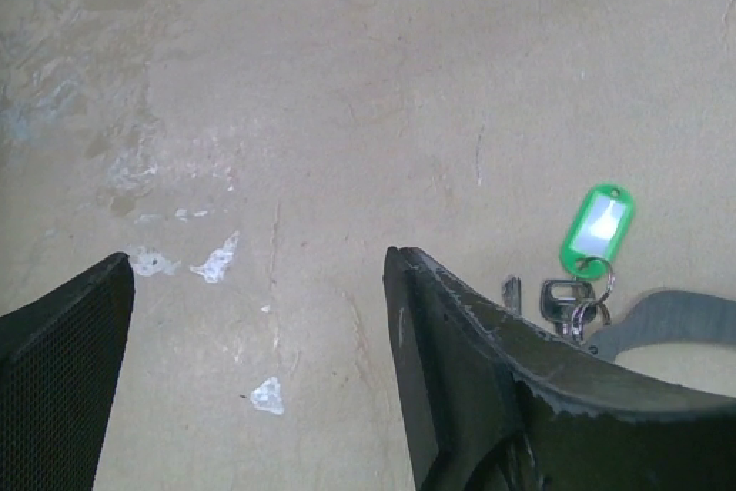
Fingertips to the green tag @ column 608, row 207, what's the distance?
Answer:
The fingertips are 21.1 cm from the green tag @ column 608, row 207.
